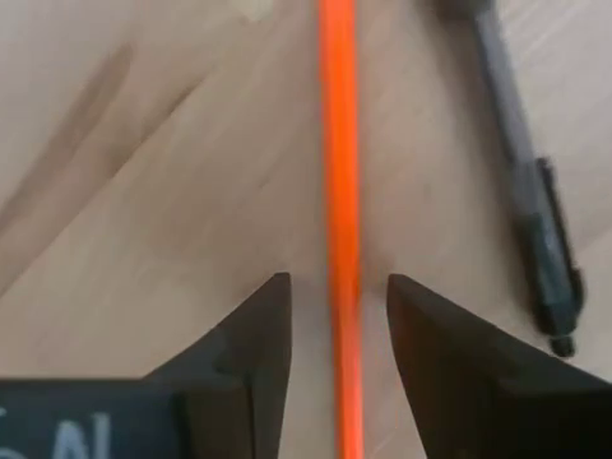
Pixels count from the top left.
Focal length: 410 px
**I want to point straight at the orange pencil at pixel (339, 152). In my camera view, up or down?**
up

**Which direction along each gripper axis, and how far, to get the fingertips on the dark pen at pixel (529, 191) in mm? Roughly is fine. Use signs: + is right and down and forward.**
[+51, -27, +7]

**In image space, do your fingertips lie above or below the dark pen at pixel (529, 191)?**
Below.

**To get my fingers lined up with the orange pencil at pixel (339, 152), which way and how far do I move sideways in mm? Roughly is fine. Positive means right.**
+2

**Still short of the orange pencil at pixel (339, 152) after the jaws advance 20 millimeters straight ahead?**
No.

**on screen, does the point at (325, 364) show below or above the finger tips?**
Below.

